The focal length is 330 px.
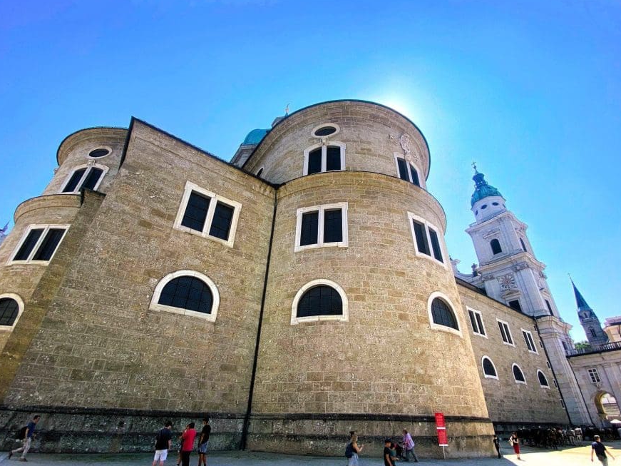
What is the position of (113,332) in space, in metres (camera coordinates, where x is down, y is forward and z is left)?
(2.94, 9.98, 5.83)

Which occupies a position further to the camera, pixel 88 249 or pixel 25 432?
pixel 88 249

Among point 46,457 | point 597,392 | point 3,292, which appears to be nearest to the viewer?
point 46,457

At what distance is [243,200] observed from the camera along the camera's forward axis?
15.3 metres

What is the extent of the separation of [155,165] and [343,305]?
9085 mm

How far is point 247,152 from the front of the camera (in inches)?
1242

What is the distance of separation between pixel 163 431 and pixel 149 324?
160 inches

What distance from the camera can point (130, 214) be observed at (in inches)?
466

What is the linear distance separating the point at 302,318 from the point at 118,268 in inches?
248

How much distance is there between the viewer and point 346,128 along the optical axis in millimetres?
17751

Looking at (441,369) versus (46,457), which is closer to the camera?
(46,457)

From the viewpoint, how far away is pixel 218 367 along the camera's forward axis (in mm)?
11270

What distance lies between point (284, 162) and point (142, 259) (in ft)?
30.3

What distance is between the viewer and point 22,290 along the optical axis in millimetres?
13877

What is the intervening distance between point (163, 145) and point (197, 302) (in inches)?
267

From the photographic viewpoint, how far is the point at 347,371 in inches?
420

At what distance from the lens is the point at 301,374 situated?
10966 millimetres

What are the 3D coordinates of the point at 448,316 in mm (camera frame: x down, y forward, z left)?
(3420, 13268, -5665)

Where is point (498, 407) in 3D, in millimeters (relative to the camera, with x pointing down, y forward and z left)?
(11732, 21436, -12678)

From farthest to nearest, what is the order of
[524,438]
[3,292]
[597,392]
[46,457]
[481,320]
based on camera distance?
[597,392], [481,320], [524,438], [3,292], [46,457]

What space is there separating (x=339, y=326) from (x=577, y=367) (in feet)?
123

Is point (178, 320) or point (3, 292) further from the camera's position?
point (3, 292)

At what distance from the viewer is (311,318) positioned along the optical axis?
11865mm
